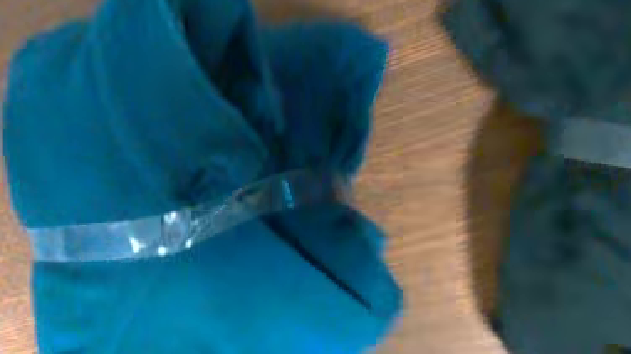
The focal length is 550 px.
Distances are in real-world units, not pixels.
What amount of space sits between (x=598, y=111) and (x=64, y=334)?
0.192 metres

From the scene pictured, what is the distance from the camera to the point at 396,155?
21.4cm

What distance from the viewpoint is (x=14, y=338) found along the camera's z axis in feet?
0.819

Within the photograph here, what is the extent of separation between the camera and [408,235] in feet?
0.701

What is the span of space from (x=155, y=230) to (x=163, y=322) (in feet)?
0.102

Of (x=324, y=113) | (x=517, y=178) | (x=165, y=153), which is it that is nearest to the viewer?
(x=165, y=153)

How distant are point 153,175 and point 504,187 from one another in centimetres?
12.7

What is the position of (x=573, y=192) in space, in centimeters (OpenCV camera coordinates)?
(8.0, 0.5, 17.4)

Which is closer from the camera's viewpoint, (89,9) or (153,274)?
(153,274)

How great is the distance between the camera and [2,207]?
9.85 inches

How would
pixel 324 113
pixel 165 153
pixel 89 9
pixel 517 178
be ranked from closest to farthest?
pixel 165 153 < pixel 324 113 < pixel 517 178 < pixel 89 9

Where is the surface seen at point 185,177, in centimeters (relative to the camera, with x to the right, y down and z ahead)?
(-3.8, 0.0, 15.9)

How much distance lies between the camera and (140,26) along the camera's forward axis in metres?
0.151

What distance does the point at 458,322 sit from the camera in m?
0.210

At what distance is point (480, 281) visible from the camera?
8.21 inches

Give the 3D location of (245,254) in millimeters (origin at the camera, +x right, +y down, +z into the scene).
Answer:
(-21, 23, 162)

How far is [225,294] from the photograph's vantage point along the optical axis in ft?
0.543

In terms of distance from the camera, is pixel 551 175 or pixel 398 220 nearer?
pixel 551 175

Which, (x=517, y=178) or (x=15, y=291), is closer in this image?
(x=517, y=178)

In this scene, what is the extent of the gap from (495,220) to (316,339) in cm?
8.7

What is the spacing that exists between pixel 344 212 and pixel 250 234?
0.098 ft

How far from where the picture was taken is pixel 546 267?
0.583 feet

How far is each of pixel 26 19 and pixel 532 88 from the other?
0.724ft
